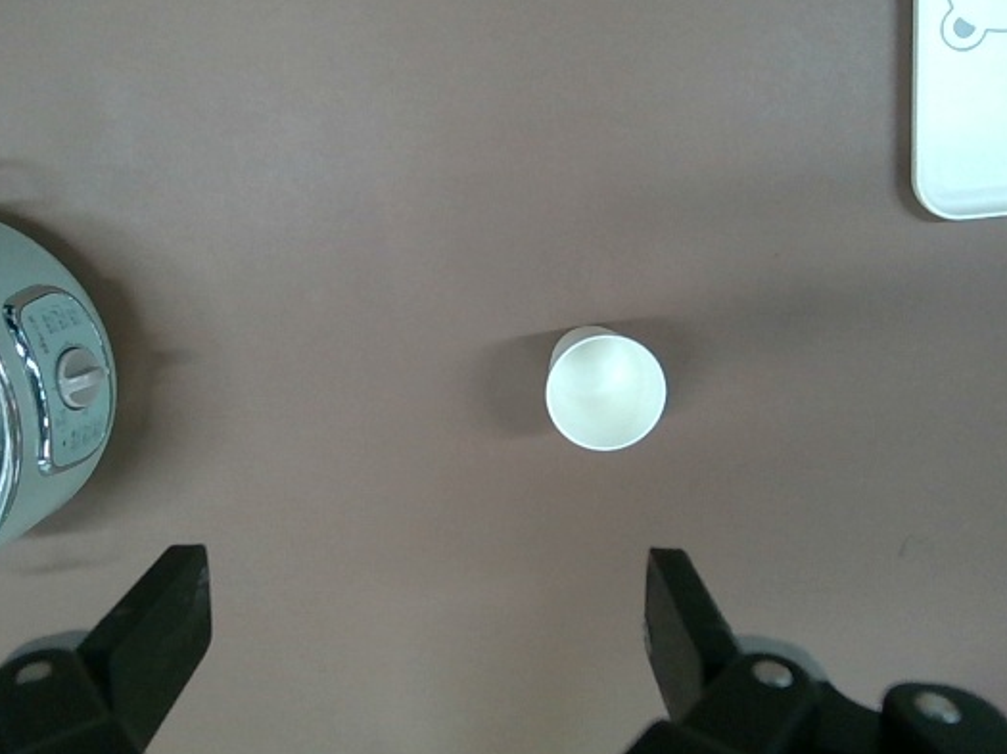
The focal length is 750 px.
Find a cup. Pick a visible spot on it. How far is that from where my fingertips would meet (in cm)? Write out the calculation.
Where the fingertips would meet: at (427, 588), depth ~ 16.4 cm
Cup: at (607, 390), depth ~ 52.5 cm
Forward = object depth - fingertip depth = 52.5 - 16.4 = 36.1 cm
Right of the fingertips ~ 10.4 cm
Down from the fingertips ~ -0.4 cm
Distance = sqrt(forward**2 + right**2 + down**2) = sqrt(36.1**2 + 10.4**2 + (-0.4)**2) = 37.6 cm
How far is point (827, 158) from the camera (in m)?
0.53
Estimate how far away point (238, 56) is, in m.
0.53
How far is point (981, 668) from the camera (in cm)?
59.8
